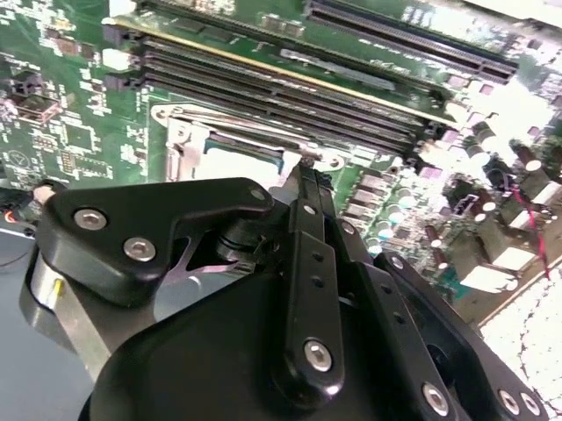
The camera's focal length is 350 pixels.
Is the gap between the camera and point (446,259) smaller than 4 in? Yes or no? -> No
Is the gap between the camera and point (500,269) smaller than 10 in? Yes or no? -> Yes
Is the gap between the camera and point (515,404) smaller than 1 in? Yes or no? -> No
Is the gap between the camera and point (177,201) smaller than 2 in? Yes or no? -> No
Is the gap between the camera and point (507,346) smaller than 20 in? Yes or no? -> Yes
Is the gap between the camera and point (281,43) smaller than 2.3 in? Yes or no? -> No
